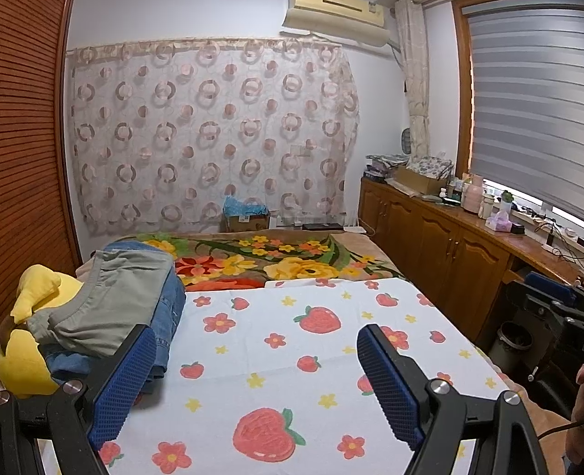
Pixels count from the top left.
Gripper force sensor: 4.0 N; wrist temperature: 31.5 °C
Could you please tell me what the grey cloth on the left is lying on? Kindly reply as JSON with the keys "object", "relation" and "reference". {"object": "grey cloth", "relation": "on", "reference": "dark blue folded bedding"}
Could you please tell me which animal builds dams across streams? The beaver
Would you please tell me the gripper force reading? The gripper force reading is 4.0 N.
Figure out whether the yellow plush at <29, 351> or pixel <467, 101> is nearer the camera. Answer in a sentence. From the camera's viewpoint, the closer of pixel <467, 101> and the yellow plush at <29, 351> is the yellow plush at <29, 351>.
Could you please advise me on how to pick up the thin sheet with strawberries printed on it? Pinch a loose edge gently and lift it slowly so that the fabric doesn't snag or tear.
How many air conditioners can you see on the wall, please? Just one
